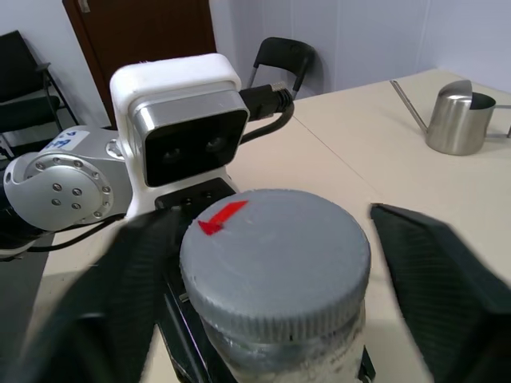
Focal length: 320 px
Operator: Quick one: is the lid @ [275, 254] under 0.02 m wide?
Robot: No
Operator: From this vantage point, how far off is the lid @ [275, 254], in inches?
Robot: Around 2.9 in.
